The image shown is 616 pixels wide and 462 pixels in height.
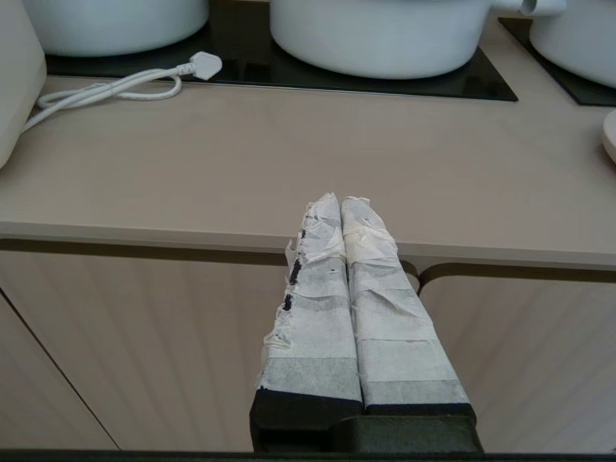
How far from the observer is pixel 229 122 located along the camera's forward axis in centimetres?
47.9

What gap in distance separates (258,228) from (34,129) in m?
0.289

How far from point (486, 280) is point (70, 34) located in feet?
1.904

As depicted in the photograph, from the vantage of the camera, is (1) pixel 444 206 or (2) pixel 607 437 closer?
(1) pixel 444 206

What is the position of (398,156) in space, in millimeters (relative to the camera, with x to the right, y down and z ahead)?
(96, -79, 450)

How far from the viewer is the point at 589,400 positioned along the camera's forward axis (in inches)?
21.46

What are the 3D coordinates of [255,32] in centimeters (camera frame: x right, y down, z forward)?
(-8.2, -31.3, 66.6)

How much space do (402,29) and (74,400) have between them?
66.6cm

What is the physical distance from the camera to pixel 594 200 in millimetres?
411

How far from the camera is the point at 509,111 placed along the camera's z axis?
53.4cm

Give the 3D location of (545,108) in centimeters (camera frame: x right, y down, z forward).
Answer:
(30.7, -15.9, 54.4)

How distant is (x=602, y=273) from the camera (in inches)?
15.20

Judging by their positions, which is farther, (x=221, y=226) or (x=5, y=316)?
(x=5, y=316)

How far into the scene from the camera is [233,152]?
1.436ft

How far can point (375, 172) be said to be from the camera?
0.427m

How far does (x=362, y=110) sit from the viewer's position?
20.25 inches

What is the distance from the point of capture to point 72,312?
1.439ft

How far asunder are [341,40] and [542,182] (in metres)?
0.297

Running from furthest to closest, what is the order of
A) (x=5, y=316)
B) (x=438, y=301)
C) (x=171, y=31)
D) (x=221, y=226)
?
(x=171, y=31)
(x=5, y=316)
(x=438, y=301)
(x=221, y=226)

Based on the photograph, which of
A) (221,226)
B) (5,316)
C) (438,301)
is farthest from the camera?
(5,316)

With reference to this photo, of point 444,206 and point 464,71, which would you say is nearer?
point 444,206

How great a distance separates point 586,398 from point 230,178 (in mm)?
527

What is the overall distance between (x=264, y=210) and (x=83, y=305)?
0.720ft
